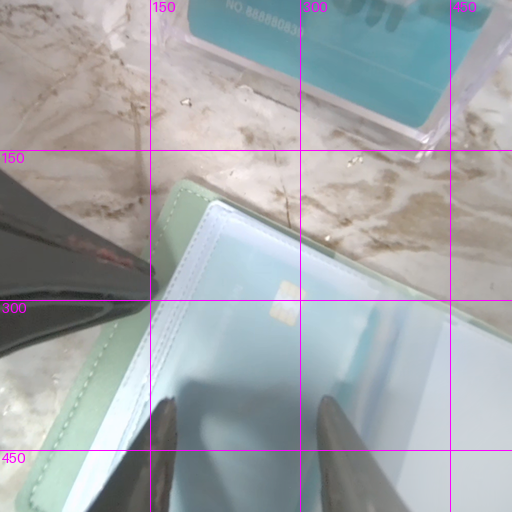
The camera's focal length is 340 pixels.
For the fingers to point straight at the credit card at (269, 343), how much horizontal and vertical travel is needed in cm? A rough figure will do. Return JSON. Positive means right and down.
{"right_cm": 1, "down_cm": -1}
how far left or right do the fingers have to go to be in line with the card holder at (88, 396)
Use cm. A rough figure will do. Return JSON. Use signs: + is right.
{"right_cm": -5}
